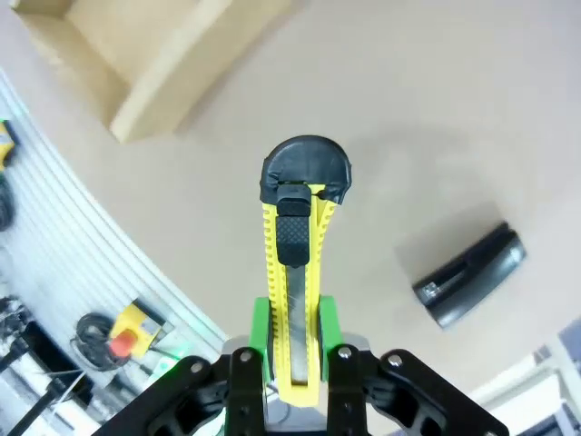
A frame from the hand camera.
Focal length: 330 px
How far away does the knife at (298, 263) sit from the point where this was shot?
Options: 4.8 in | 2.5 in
4.8 in
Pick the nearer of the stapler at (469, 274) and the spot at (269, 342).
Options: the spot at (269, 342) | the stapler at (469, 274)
the spot at (269, 342)
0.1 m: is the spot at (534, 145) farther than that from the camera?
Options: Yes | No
Yes
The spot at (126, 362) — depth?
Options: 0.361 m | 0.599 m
0.599 m
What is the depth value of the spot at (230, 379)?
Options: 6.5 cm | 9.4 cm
9.4 cm
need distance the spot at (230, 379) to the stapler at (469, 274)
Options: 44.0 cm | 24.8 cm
24.8 cm
